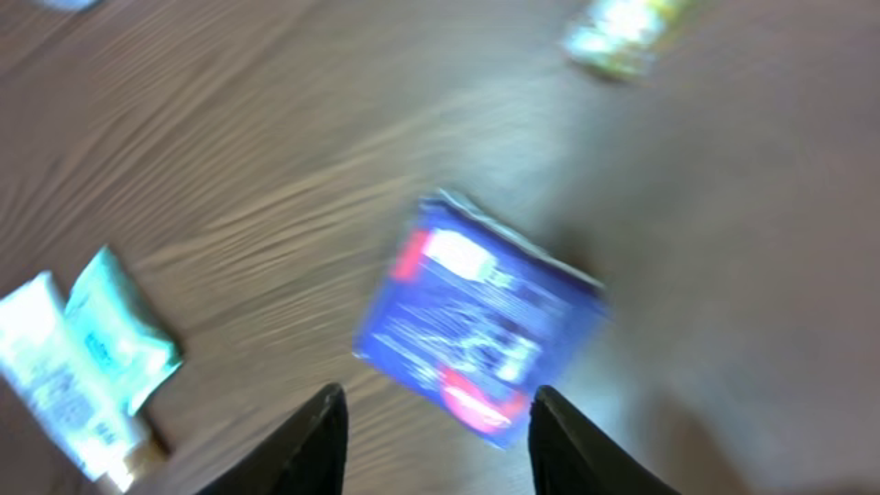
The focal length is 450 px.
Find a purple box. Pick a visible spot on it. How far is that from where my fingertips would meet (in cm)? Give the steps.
Where the fingertips would meet: at (435, 409), depth ≈ 9.5 cm
Purple box: at (487, 311), depth ≈ 26.7 cm
Forward = object depth - fingertip depth = 26.7 - 9.5 = 17.2 cm
Right of the fingertips ≈ 3.1 cm
Down from the fingertips ≈ 0.5 cm
Straight-line distance = √(forward² + right² + down²) = √(17.2² + 3.1² + 0.5²) = 17.5 cm
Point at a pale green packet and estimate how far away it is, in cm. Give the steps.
Position in the image: (114, 325)
Edge pixels: (80, 276), (156, 387)
Size in the image = √((156 - 80)² + (387 - 276)²) = 135 px
True size ≈ 12.1 cm
Depth = focal length × true size / size in the image = 450 × 12.1 / 135 = 40.3 cm
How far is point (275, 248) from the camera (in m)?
0.37
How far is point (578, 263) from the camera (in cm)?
31.4
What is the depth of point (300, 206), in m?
0.36
